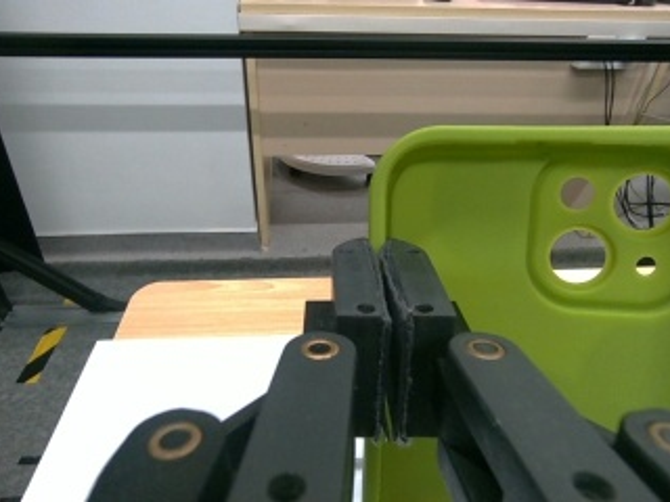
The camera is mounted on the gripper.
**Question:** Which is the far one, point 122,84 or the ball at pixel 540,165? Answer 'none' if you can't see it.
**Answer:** none

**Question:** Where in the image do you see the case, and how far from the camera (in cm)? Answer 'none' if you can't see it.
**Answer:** 553,304, 13.2 centimeters

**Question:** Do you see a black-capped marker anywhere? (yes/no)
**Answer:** no

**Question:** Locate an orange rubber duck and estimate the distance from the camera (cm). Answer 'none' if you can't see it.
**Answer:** none

